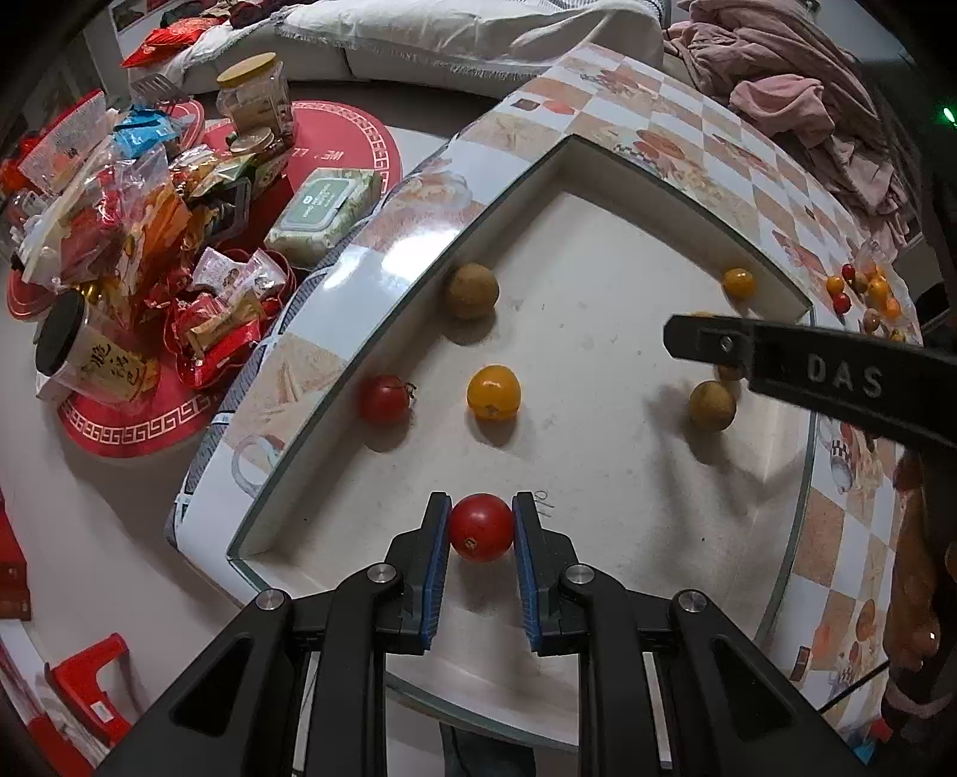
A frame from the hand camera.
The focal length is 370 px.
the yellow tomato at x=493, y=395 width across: 0.8 in
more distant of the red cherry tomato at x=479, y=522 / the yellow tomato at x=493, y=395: the yellow tomato
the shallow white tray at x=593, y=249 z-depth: 7.7 in
